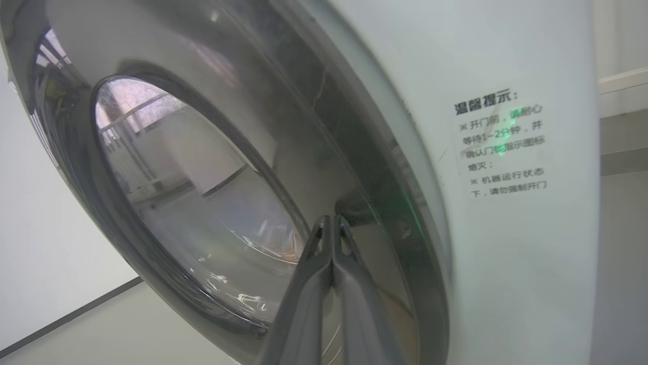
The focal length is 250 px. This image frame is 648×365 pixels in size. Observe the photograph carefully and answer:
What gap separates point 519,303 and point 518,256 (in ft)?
0.093

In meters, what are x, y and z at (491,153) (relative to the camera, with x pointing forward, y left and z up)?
(0.088, -0.061, 0.010)

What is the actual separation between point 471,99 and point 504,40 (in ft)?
0.062

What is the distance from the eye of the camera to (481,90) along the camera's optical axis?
81 millimetres

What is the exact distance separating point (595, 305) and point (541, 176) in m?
0.067

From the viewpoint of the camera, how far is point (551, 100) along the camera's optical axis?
0.074m

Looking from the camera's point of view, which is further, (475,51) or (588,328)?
(588,328)

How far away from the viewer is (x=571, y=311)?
0.333ft

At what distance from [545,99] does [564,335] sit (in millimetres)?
113

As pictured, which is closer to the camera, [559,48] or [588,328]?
[559,48]

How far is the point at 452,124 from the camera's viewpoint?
89mm

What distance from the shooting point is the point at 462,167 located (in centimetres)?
9.4

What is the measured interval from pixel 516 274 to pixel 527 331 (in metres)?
0.038

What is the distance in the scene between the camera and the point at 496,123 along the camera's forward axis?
0.084m

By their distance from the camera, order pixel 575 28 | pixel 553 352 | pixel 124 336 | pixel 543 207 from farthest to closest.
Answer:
pixel 124 336 → pixel 553 352 → pixel 543 207 → pixel 575 28

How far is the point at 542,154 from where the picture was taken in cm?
8.2

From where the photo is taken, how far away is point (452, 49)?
8.0 centimetres

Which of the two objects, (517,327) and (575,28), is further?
(517,327)

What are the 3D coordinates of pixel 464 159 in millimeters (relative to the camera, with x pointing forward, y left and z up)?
(93, -54, 8)

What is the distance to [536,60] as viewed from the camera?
0.235 feet

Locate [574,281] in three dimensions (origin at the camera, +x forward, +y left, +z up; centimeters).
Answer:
(9.6, -10.3, -4.1)

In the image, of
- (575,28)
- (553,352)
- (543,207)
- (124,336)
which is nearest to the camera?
(575,28)

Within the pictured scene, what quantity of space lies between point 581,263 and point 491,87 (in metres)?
0.079
